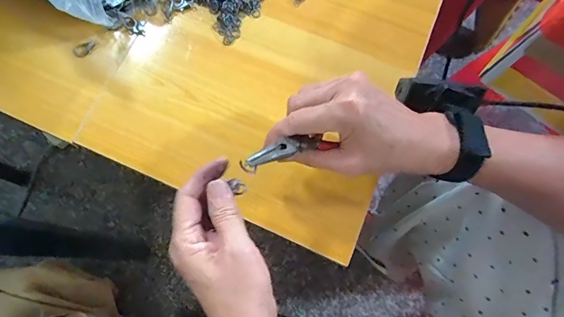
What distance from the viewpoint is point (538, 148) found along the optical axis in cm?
32.3

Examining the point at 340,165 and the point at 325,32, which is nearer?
the point at 340,165

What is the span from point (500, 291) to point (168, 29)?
1.585ft

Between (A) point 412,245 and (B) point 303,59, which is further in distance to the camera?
(A) point 412,245

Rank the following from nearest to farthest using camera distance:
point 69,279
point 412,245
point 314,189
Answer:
1. point 314,189
2. point 412,245
3. point 69,279

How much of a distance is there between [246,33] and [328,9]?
0.098 meters

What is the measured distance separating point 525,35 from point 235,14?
290 mm

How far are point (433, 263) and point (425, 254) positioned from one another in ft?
0.060

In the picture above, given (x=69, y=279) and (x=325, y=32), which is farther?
(x=69, y=279)

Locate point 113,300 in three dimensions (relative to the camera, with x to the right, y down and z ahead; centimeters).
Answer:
(-35.1, 29.7, 72.6)

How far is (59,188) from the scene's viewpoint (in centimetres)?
81.3

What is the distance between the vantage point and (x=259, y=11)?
1.340 feet

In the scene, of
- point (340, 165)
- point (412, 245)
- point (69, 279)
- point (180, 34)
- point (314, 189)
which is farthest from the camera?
point (69, 279)

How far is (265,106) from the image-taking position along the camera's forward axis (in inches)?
14.88

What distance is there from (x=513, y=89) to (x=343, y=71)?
0.630 ft

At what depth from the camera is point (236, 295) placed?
0.795 feet

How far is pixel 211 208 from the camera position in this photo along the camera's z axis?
0.892 ft

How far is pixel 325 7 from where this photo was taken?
16.52 inches

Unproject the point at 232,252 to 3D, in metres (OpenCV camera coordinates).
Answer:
(-0.035, 0.064, 0.247)

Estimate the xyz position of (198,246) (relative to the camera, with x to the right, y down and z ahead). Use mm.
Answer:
(-60, 63, 255)

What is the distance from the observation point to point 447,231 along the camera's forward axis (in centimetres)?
49.9

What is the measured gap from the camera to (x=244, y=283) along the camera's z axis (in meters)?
0.245

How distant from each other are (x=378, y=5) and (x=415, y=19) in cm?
4.4
